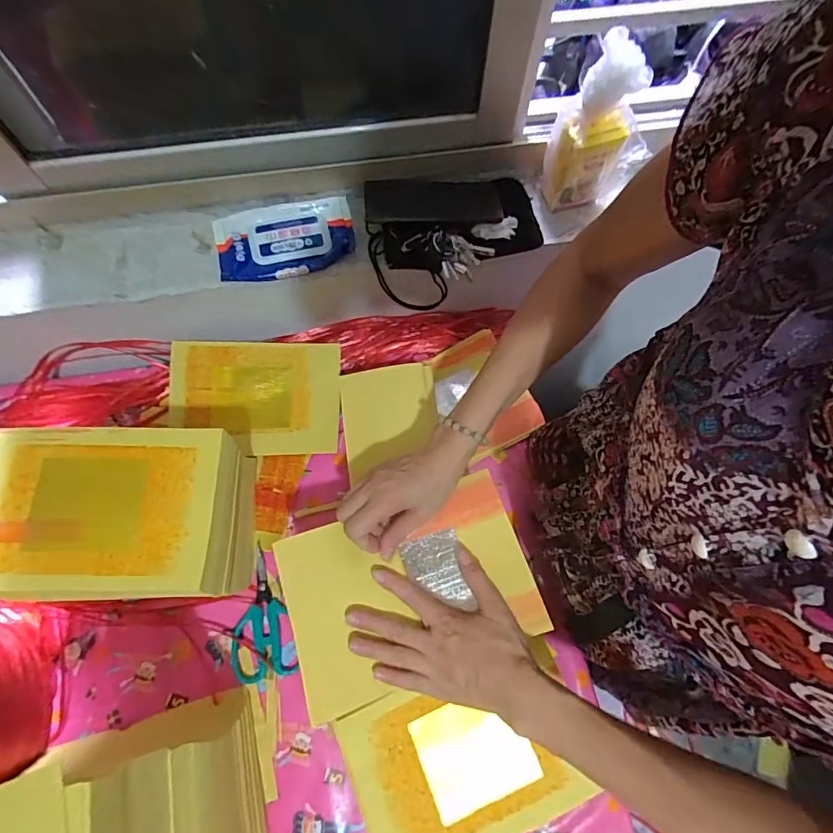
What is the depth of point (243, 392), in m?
0.624
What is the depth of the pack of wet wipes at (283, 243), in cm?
58.4
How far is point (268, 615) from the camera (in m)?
0.563
